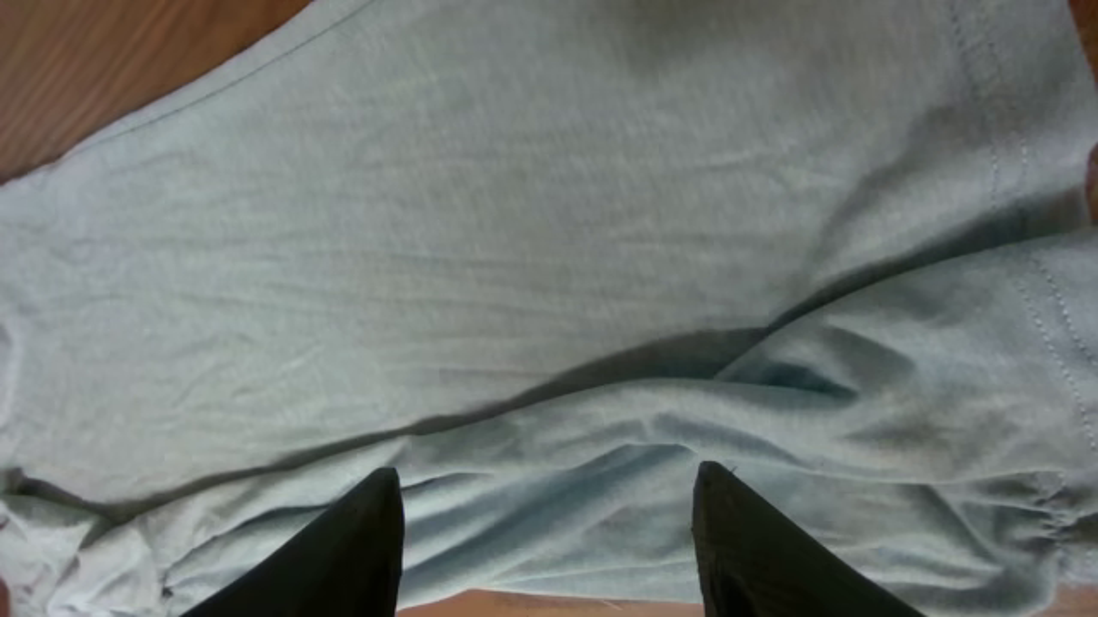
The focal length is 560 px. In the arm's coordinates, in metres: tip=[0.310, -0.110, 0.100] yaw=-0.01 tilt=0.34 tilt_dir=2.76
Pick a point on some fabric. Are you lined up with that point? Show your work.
Fabric: pixel (536, 251)
Going straight down, the gripper lands at: (647, 312)
Gap right in the picture ≈ -0.042 m
Gap up in the picture ≈ 0.020 m
Picture right, in the arm's axes = (cos(yaw), sin(yaw)) = (cos(-0.01), sin(-0.01)) = (1.000, -0.010)
Picture up, in the arm's axes = (-sin(yaw), cos(yaw)) = (0.010, 1.000)
Move = gap right · picture right + gap up · picture up = -0.042 · (1.000, -0.010) + 0.020 · (0.010, 1.000) = (-0.042, 0.020) m
Goal = tip + move = (0.310, -0.110) + (-0.042, 0.020) = (0.268, -0.090) m
Distance to move = √((-0.042)² + 0.020²) = 0.047 m
Lined up (within 0.02 m)? 0.047 ≥ 0.02, so no
